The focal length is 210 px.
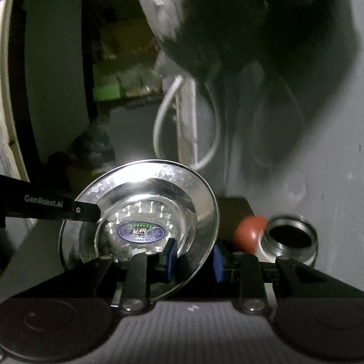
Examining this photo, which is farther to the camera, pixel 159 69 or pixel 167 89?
pixel 167 89

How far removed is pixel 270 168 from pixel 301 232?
0.488 ft

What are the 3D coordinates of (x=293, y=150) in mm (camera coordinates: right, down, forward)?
(133, -40, 223)

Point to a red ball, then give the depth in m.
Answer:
[248, 231], 0.247 m

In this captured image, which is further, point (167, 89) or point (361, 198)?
point (167, 89)

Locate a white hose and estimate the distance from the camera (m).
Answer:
(157, 126), 0.483 m

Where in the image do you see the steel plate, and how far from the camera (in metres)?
(146, 224), 0.187 metres

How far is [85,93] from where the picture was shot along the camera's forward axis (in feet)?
5.298

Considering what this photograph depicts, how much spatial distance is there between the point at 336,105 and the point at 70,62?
185.5 cm

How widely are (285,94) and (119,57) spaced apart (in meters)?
1.742

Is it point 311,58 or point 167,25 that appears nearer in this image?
point 311,58

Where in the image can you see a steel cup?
(289, 241)

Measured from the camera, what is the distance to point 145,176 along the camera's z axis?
0.207m

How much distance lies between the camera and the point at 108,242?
6.91 inches

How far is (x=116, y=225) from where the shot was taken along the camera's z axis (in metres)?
0.187

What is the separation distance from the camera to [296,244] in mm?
161

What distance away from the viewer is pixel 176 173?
0.199 meters

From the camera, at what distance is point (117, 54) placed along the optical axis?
4.879ft

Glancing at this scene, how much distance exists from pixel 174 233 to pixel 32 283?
26.4 centimetres

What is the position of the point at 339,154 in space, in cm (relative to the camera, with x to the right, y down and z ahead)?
(13.3, -2.5, 13.7)

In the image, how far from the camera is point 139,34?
139.9cm
